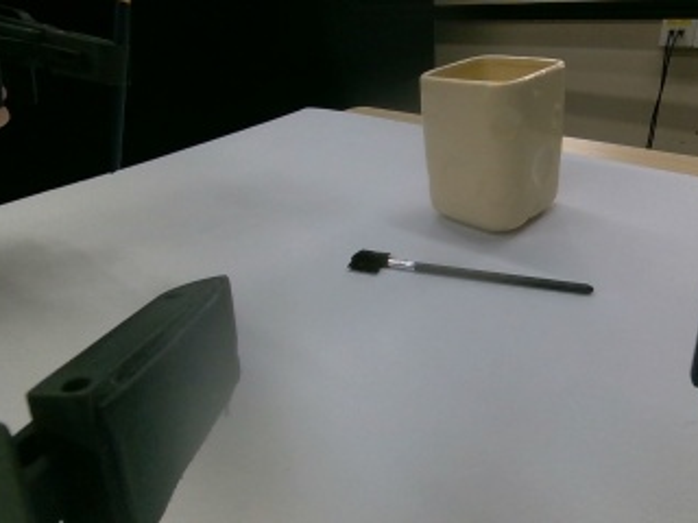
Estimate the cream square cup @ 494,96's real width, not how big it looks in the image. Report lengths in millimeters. 98
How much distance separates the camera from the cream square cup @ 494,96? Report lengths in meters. 0.292
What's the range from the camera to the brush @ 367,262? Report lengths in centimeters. 33.3
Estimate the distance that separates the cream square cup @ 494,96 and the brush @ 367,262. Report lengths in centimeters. 13.8
